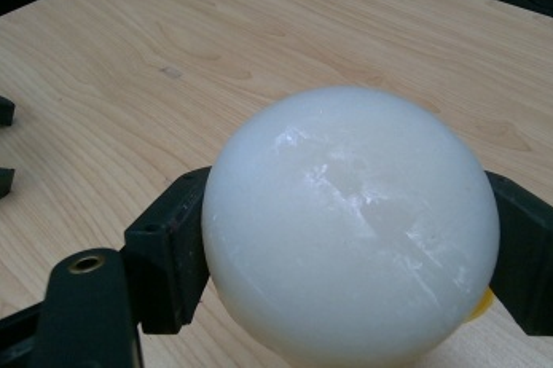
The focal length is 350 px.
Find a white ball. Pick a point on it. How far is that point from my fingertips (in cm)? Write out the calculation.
Where the fingertips would meet: pixel (337, 196), depth ≈ 11.2 cm
White ball: pixel (351, 217), depth ≈ 6.6 cm
Forward = object depth - fingertip depth = 6.6 - 11.2 = -4.6 cm
Right of the fingertips ≈ -0.1 cm
Down from the fingertips ≈ 0.1 cm
Total distance = sqrt(forward^2 + right^2 + down^2) = sqrt((-4.6)^2 + (-0.1)^2 + 0.1^2) = 4.6 cm
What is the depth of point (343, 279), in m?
0.063
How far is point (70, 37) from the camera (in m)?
0.344
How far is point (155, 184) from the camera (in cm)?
23.5
